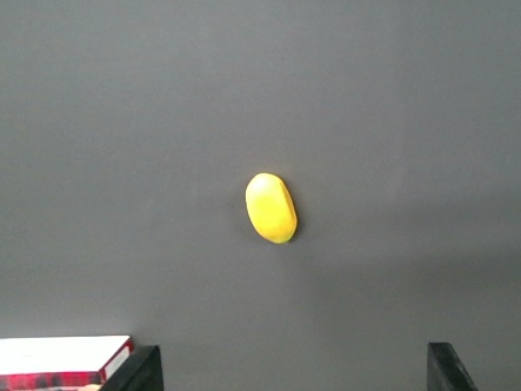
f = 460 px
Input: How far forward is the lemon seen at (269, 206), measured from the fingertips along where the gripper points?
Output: About 0.353 metres, forward only.
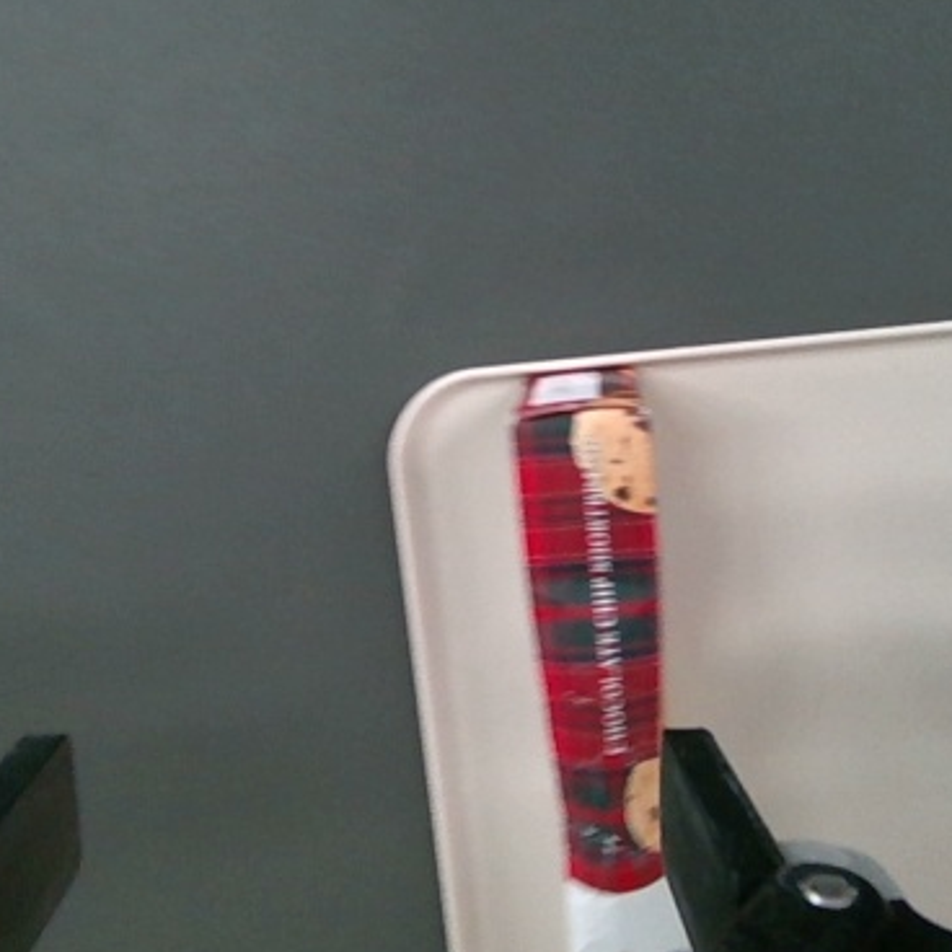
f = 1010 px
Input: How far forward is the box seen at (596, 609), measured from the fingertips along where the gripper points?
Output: About 0.094 metres, forward only.
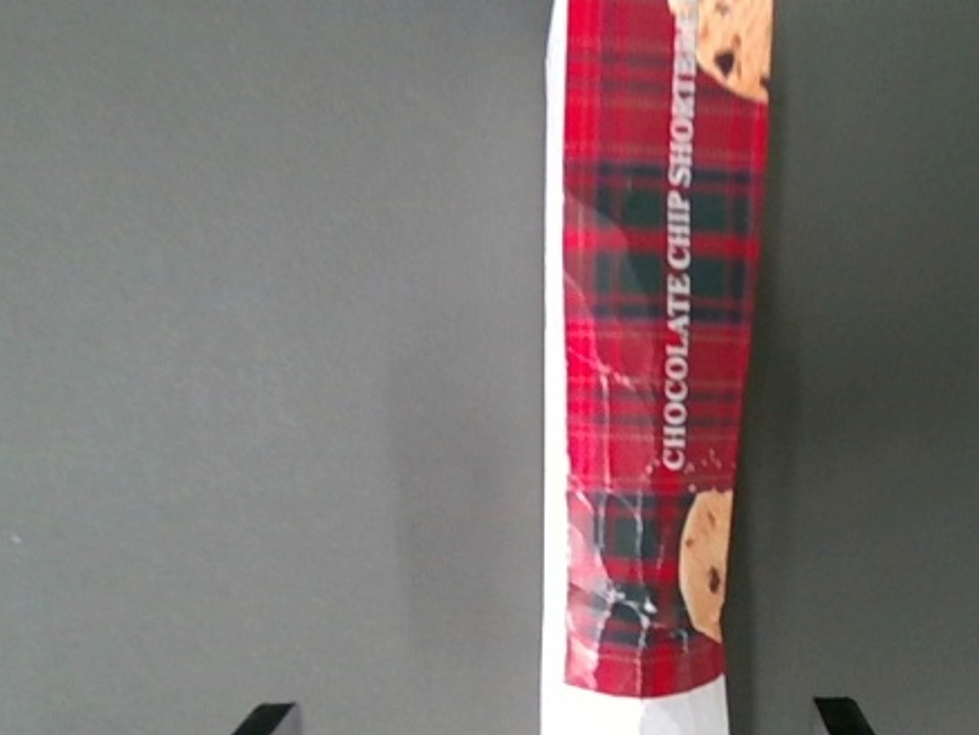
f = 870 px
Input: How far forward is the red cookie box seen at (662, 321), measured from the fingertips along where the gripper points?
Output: About 0.019 metres, forward only.
